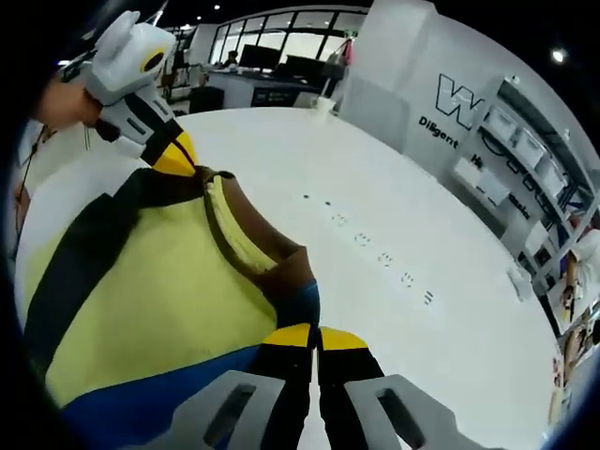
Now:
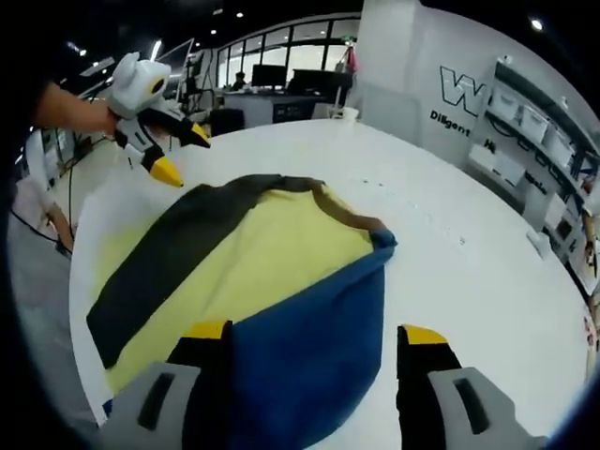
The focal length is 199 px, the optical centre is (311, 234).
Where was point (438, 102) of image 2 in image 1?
[430, 109]
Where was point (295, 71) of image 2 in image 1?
[289, 57]
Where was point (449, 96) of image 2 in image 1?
[443, 104]
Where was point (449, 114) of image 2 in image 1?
[439, 123]
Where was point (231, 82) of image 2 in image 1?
[223, 60]
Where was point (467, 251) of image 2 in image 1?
[431, 315]
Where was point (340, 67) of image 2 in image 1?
[333, 59]
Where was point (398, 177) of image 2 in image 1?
[359, 192]
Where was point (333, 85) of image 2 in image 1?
[322, 76]
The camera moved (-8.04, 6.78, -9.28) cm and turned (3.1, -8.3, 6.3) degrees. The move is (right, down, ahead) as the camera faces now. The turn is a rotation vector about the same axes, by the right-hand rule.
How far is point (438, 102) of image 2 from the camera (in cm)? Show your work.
Same point in image 1: (430, 109)
Lens distortion: too large to triangulate
Depth ≈ 157.5 cm
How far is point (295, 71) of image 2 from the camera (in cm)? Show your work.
Same point in image 1: (289, 57)
Lens distortion: too large to triangulate
Depth ≈ 279.3 cm
